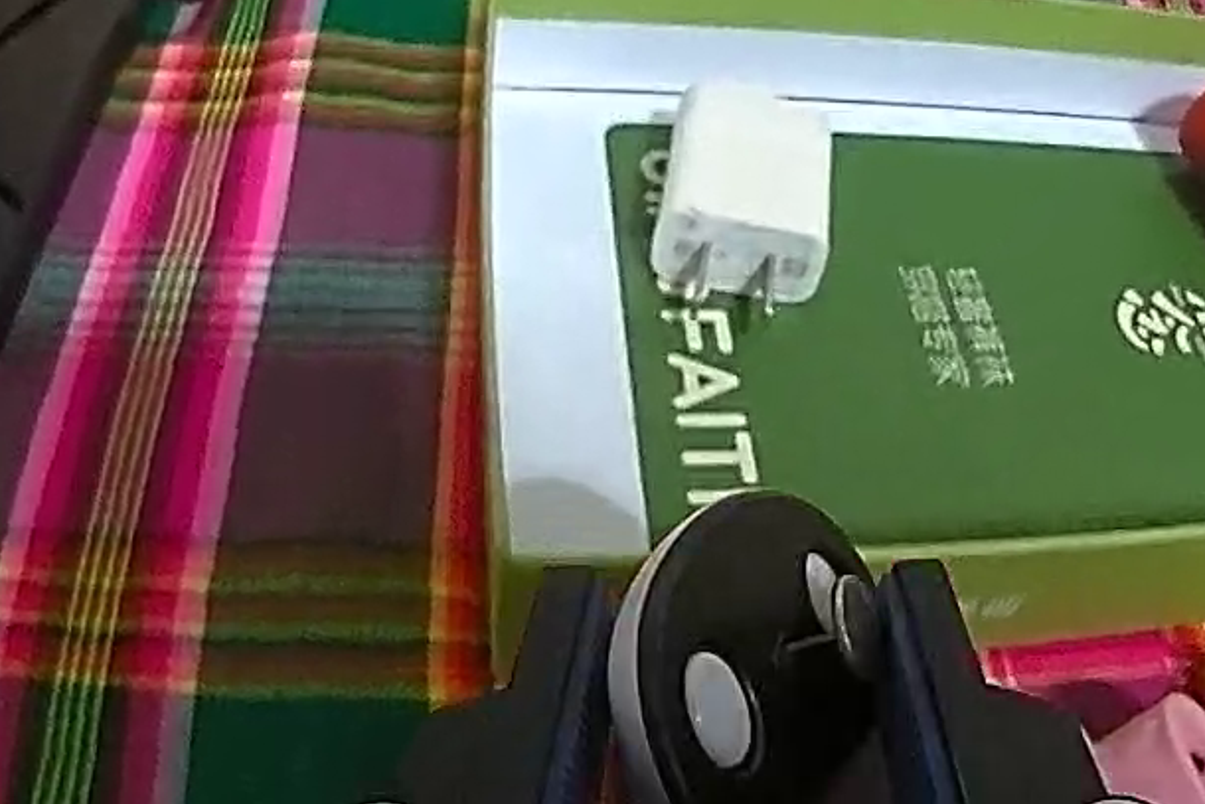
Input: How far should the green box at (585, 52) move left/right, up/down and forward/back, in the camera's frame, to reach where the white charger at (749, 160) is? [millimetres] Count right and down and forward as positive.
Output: [+36, +28, -29]
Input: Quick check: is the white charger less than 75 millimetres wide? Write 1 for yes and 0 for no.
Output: 1
